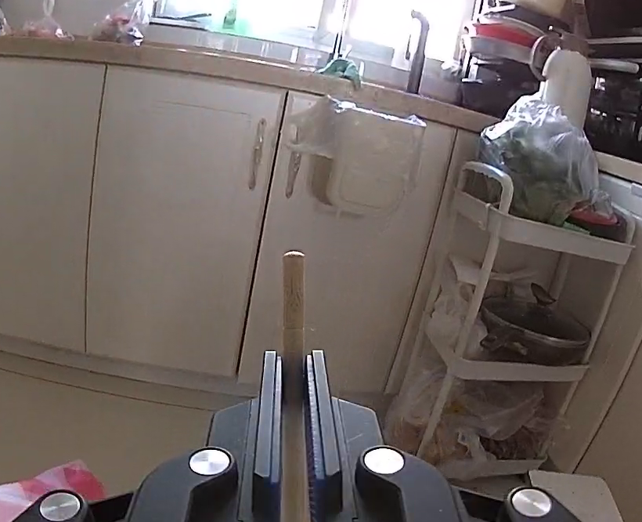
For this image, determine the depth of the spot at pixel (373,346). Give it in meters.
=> Roughly 1.124 meters.
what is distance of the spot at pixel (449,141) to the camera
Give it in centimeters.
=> About 98.7 centimeters.
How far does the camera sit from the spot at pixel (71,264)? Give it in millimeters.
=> 968 millimeters or so.
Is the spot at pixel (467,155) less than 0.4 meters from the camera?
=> No
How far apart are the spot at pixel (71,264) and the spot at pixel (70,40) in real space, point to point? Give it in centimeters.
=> That's roughly 48.7 centimeters.
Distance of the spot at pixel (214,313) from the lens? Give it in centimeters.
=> Roughly 104.8 centimeters from the viewpoint.
